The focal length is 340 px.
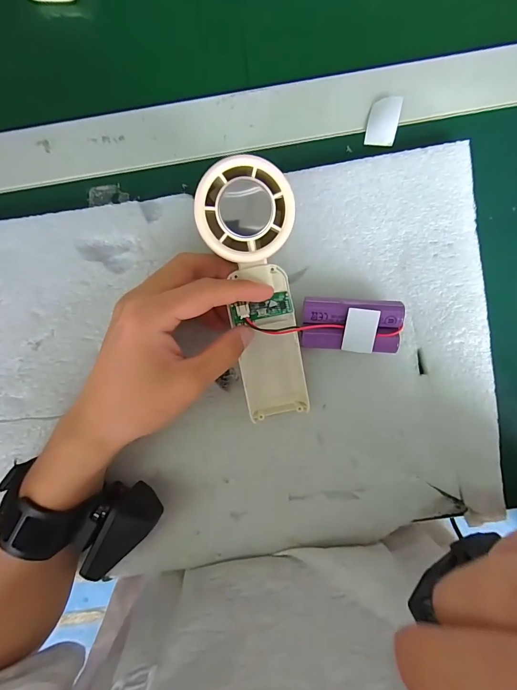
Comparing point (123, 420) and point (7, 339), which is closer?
point (123, 420)

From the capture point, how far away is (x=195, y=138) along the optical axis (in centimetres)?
24.6

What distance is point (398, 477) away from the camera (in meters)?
0.257

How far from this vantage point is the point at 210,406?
0.835ft

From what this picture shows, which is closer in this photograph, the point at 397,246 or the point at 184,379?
the point at 184,379

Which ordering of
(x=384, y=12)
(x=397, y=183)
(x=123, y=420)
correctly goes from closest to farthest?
(x=123, y=420) < (x=397, y=183) < (x=384, y=12)

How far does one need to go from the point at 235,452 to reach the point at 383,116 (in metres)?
0.264

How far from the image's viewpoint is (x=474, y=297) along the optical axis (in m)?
0.241

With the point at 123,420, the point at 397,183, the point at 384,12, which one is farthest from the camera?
the point at 384,12

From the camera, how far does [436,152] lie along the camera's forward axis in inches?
9.18

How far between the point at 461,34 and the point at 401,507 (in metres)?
0.656

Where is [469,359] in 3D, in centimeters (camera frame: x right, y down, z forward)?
(15.3, 1.1, 24.7)

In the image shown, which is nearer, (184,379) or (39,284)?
(184,379)

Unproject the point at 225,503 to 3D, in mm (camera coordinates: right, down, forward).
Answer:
(-25, 121, 259)

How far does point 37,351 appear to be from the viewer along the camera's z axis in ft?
0.824

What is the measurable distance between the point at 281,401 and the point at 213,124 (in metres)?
0.206

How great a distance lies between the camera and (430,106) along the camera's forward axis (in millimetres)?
241

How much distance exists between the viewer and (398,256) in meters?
0.243

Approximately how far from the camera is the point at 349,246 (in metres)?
0.244

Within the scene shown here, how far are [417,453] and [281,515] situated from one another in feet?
0.372

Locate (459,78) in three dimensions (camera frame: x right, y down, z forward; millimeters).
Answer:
(140, -185, 236)

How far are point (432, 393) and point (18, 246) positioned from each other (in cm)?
31.9
